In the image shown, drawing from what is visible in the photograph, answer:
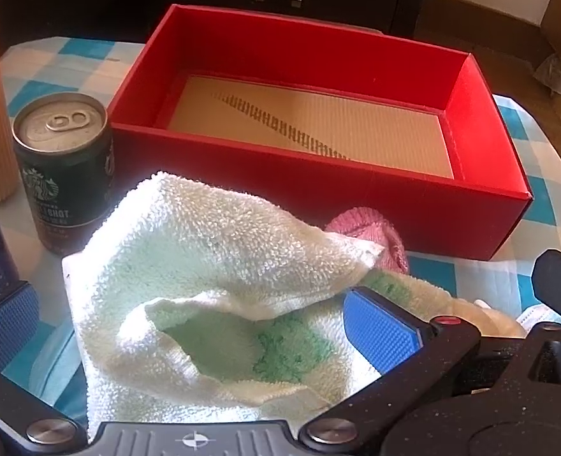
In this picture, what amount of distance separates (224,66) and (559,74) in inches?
39.57

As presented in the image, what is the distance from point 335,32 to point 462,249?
216 mm

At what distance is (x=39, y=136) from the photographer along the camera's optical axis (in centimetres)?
22.6

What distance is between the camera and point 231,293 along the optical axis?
0.167 meters

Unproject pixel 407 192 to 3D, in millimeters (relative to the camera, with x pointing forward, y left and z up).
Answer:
(290, -79, 20)

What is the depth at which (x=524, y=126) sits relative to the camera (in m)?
0.459

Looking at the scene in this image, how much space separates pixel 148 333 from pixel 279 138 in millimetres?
277

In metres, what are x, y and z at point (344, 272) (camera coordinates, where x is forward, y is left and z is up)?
(0.176, -0.024, -0.017)

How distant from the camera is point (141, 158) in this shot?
0.944ft

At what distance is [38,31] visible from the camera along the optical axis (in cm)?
52.4

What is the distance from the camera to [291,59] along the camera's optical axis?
419 millimetres

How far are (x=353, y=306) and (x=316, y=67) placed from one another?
33.2 centimetres

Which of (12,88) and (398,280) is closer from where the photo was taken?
(398,280)

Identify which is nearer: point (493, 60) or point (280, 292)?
point (280, 292)

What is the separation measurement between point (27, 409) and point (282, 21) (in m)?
0.395

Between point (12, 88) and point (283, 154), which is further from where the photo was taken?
point (12, 88)

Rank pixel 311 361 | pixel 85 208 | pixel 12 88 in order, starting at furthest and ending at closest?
pixel 12 88 > pixel 85 208 > pixel 311 361

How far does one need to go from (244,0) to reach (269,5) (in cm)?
4.9

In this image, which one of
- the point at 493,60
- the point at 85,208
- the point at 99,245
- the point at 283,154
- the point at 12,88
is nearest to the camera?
the point at 99,245

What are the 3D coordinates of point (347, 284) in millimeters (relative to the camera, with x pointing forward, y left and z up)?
(177, -25, -21)

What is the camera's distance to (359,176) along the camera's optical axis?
11.17 inches

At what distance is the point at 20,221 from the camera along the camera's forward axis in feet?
0.962

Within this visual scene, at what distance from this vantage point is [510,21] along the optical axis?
114.1 centimetres
